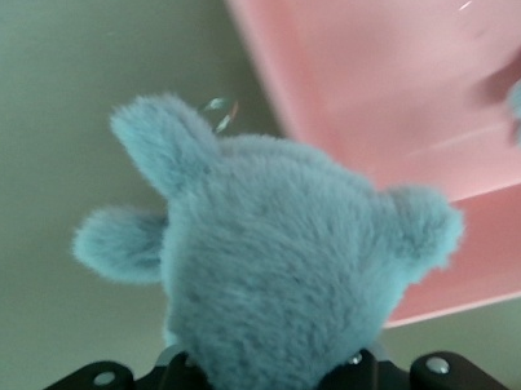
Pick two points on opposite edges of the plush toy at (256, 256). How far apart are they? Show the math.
True size: about 6.5 cm
Edges: (210, 384), (298, 144)
Size in pixels = sqrt((298 - 210)^2 + (384 - 144)^2) = 256 px
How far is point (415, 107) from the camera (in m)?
0.36
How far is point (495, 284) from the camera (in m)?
0.33
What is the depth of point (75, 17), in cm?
33.5
